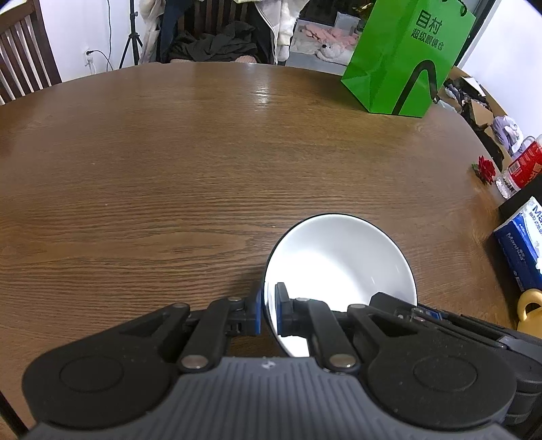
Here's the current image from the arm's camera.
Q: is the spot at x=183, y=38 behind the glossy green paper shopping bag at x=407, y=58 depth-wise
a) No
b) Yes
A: b
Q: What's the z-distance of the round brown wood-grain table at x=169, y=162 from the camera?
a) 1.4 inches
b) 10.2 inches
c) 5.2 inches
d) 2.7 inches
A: b
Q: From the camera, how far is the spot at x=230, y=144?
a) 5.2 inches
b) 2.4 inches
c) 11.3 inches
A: c
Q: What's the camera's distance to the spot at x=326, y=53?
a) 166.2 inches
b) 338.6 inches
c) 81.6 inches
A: c
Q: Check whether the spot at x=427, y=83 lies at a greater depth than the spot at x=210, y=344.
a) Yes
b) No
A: a
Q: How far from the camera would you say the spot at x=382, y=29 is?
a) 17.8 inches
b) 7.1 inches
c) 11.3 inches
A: c
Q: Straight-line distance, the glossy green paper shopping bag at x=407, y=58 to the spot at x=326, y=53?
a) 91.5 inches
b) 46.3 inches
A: a
